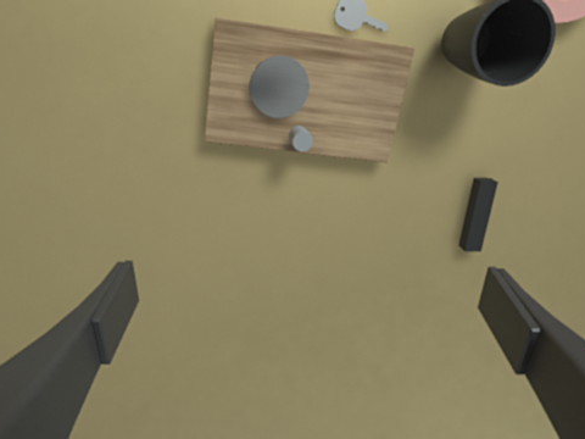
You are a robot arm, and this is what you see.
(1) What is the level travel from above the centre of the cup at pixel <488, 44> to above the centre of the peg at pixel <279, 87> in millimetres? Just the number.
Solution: 171
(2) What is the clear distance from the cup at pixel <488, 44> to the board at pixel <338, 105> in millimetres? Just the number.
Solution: 26
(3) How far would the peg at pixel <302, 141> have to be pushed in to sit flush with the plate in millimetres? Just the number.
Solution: 26
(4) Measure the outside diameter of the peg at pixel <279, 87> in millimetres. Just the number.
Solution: 50
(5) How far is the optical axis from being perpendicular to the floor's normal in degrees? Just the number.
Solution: 67
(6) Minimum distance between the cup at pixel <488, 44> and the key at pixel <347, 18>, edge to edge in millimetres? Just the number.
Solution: 49
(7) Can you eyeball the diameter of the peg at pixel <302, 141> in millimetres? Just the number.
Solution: 17
